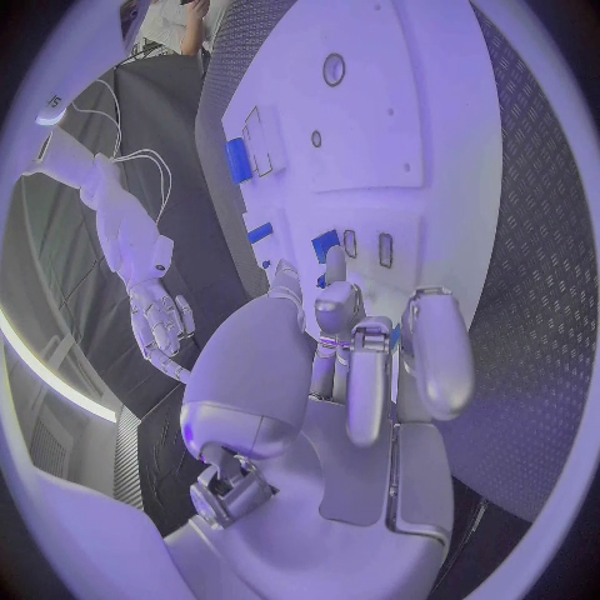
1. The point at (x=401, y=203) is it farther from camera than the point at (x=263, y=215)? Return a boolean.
false
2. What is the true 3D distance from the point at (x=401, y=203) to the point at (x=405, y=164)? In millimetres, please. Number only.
24
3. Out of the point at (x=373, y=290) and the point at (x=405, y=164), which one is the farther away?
point at (x=373, y=290)
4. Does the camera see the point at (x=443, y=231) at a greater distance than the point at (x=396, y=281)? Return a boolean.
false
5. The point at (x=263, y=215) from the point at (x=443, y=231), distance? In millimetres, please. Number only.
240
